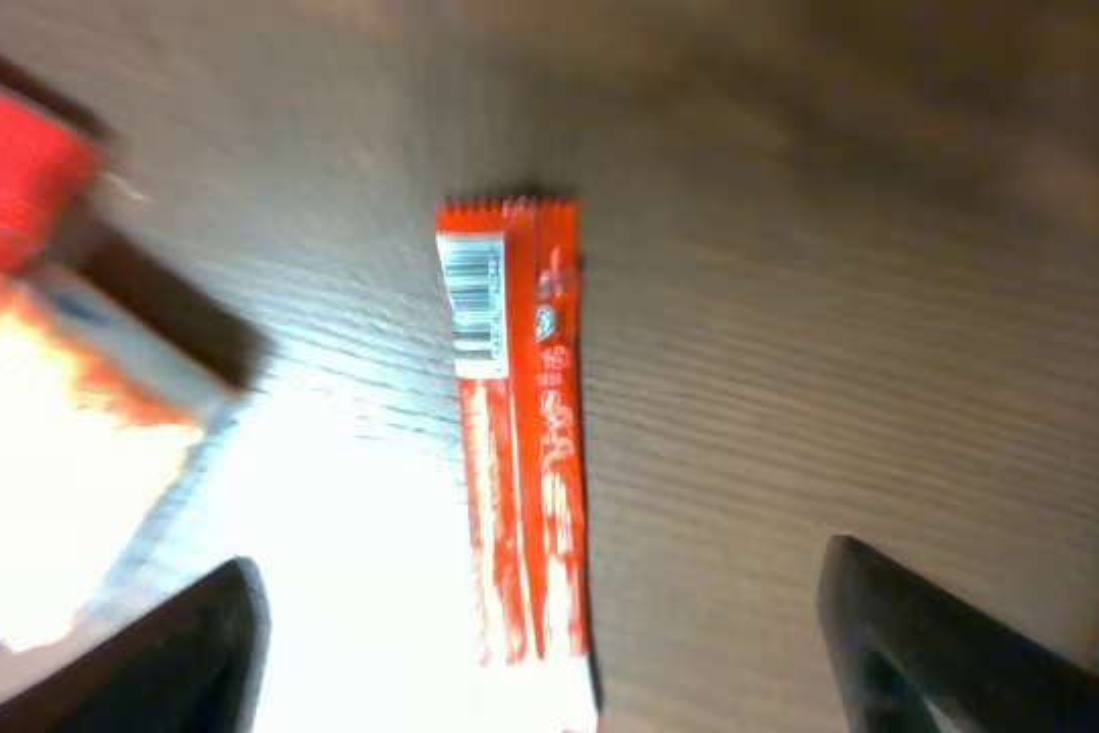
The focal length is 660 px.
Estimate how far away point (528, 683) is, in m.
0.195
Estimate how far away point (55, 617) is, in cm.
15.4
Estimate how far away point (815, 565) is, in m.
0.186
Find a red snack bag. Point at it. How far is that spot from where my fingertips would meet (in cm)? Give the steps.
Where the fingertips would meet: pixel (526, 606), depth: about 9.5 cm
Red snack bag: pixel (507, 241), depth: about 15.6 cm
Ahead = object depth - fingertip depth = 15.6 - 9.5 = 6.1 cm
Right of the fingertips: about -0.4 cm
Down from the fingertips: about -6.4 cm
Straight-line distance = sqrt(ahead^2 + right^2 + down^2) = sqrt(6.1^2 + (-0.4)^2 + (-6.4)^2) = 8.9 cm
